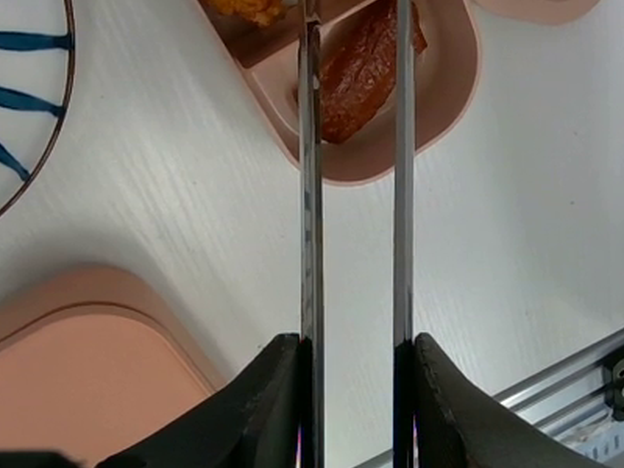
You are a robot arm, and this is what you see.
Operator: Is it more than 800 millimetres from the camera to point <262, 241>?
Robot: no
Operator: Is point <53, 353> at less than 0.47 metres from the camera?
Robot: yes
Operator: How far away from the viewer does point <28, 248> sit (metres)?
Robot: 0.289 metres
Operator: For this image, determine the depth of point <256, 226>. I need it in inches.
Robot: 12.6 inches
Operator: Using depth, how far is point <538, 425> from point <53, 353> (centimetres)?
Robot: 36.2 centimetres
